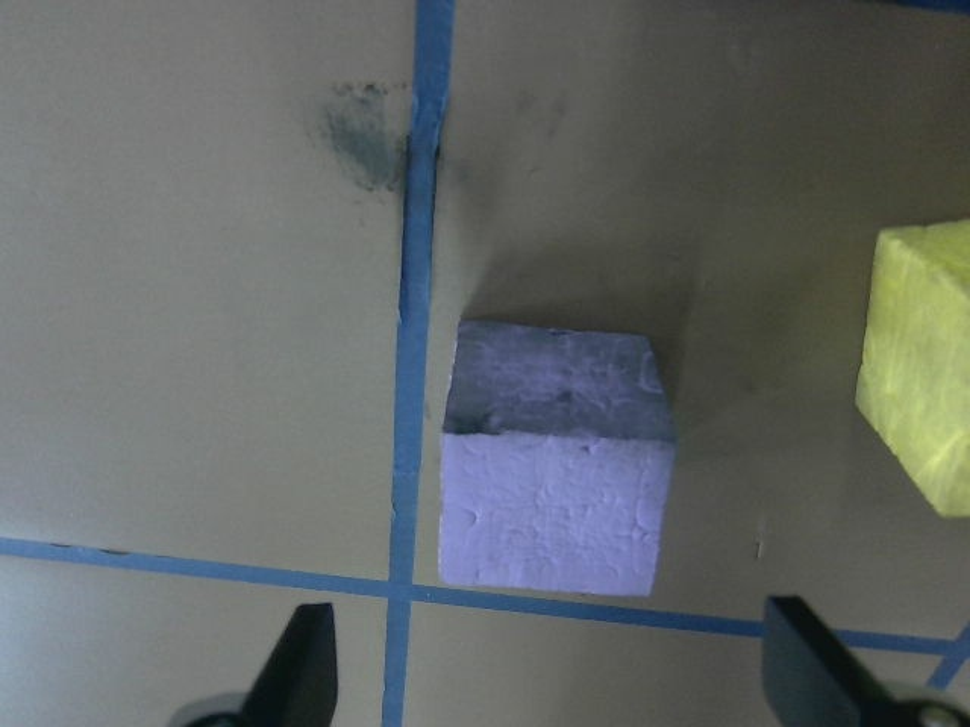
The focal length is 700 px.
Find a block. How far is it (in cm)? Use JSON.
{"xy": [556, 439], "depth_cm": 17.6}
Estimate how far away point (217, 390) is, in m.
0.245
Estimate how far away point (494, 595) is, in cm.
29.0
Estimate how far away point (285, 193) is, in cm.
20.9
